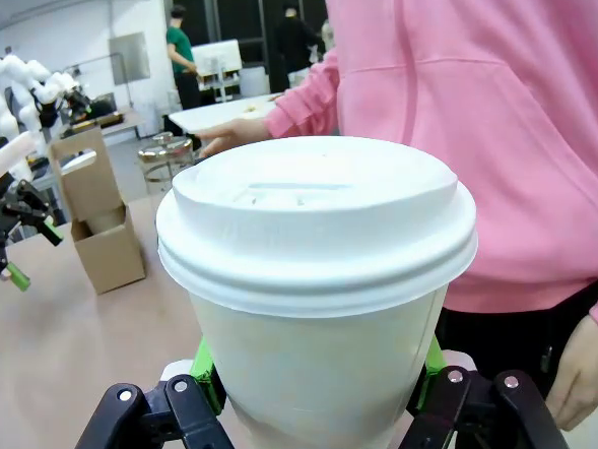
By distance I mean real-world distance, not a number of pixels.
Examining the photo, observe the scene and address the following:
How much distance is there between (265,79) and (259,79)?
0.310 feet

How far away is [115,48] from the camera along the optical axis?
5090 millimetres

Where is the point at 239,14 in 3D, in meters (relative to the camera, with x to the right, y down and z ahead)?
(-1.068, -3.771, 5.878)

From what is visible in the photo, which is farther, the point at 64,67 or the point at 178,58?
the point at 64,67

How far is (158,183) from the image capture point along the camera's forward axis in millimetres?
541

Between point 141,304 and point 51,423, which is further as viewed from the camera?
point 141,304

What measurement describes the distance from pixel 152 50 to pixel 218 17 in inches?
50.96

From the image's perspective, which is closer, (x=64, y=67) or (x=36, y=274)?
(x=36, y=274)

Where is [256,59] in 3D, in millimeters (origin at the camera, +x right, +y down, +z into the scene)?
(-774, -3015, 6298)

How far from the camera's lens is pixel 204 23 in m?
5.697

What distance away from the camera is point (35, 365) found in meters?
0.365

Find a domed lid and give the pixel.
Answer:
(317, 216)

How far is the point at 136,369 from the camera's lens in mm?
365

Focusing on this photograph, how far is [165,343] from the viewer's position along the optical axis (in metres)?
0.401

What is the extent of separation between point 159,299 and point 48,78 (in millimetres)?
2038

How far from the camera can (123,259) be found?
497 millimetres

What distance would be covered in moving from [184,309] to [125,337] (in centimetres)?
8.6

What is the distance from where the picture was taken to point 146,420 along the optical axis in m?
0.087
